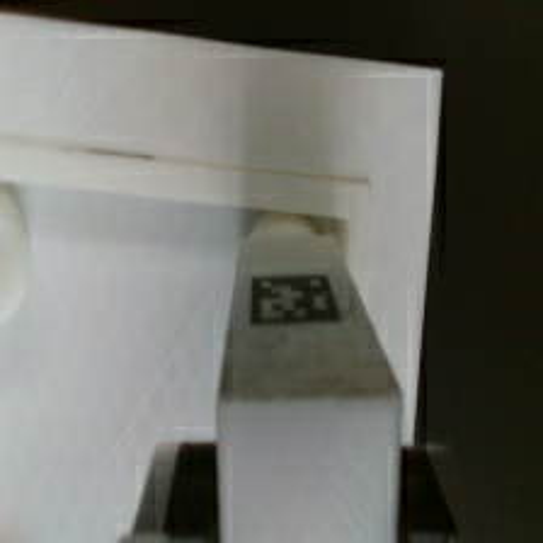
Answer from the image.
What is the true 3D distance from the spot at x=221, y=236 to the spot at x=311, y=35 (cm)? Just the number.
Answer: 5.4
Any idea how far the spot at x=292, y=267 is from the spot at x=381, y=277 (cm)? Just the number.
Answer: 4.4
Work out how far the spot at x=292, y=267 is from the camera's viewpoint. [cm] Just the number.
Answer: 9.4
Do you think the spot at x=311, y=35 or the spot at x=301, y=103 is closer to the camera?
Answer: spot at x=301, y=103
